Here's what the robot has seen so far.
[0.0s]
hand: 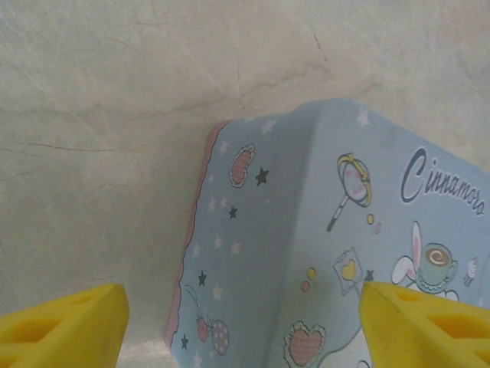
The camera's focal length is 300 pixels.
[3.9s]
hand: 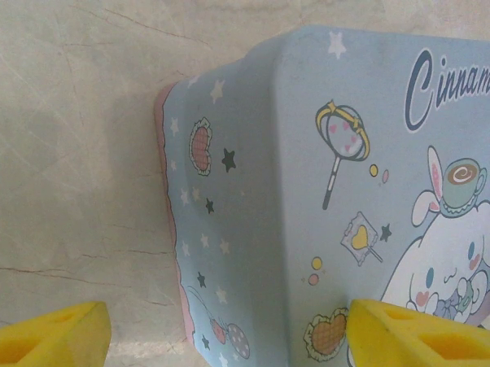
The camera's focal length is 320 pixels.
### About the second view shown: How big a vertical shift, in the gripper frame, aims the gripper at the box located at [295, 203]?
up: 40 millimeters

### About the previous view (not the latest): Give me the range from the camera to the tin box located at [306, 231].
approx. 82 millimeters

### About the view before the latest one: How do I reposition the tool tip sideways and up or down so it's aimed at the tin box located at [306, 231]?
right: 17 millimeters, then up: 25 millimeters

